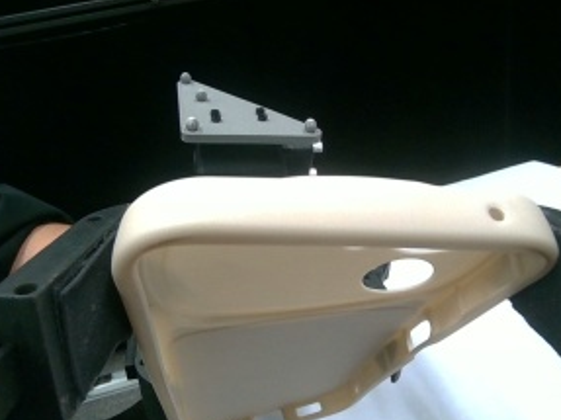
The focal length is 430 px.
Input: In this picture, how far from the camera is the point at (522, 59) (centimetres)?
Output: 134.2
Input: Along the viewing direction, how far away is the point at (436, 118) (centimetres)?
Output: 132.9
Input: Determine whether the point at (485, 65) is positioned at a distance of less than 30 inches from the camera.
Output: no
